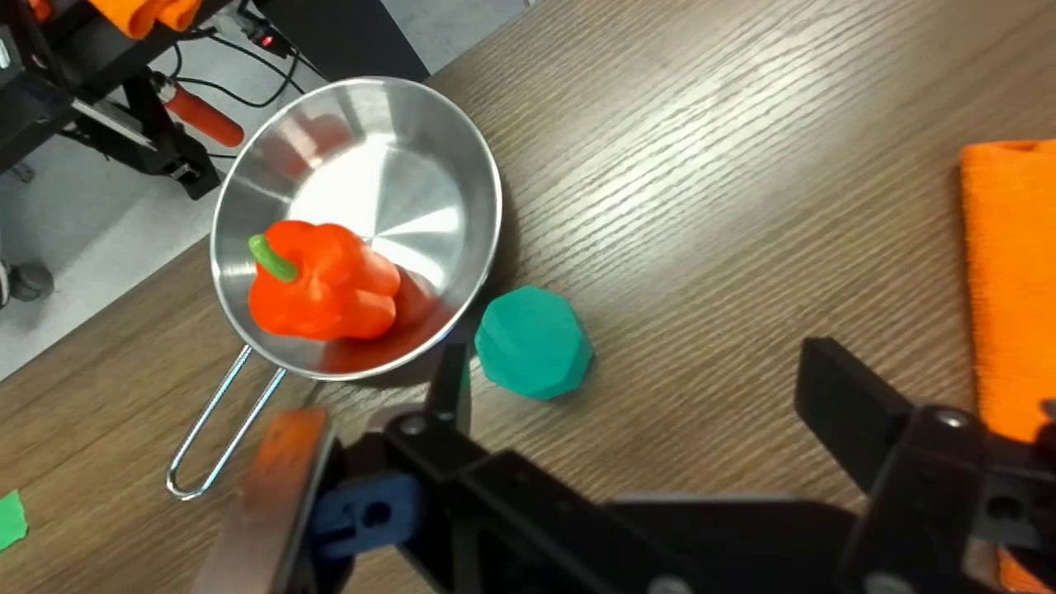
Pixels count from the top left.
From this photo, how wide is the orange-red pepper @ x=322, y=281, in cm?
around 5.9 centimeters

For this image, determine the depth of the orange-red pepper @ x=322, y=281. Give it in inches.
around 8.6 inches

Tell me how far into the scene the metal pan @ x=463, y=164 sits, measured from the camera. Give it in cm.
around 26.9 centimeters

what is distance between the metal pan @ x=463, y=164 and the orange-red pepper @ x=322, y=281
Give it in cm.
around 8.6 centimeters

